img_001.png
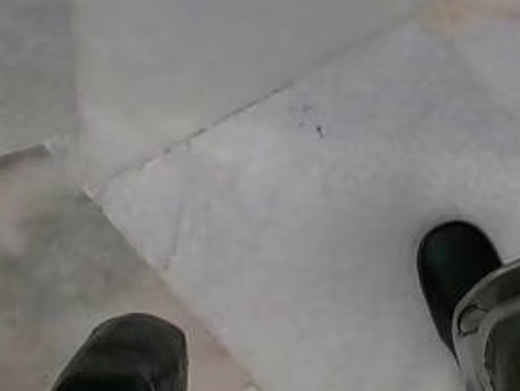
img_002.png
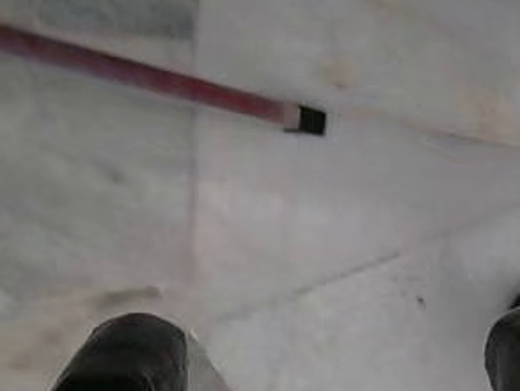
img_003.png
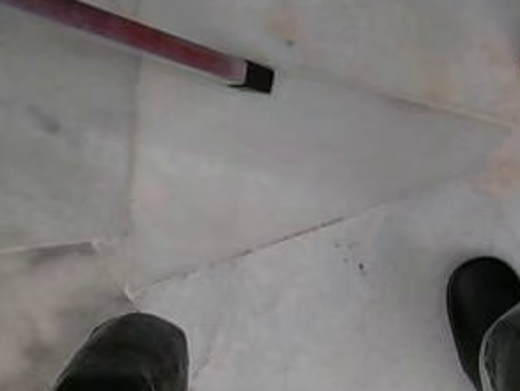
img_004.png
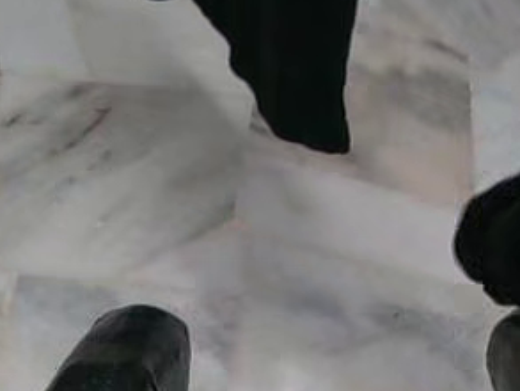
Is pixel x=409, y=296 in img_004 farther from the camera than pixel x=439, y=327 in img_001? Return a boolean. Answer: True
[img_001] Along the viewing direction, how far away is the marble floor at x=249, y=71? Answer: 634 mm.
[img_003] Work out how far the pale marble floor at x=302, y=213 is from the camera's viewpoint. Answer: 642 mm.
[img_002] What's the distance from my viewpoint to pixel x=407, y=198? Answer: 639 mm.
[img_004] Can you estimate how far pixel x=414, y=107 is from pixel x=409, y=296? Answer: 284 mm.
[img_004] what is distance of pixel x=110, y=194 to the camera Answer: 867 mm.
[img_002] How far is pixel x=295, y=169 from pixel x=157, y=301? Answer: 182 mm.
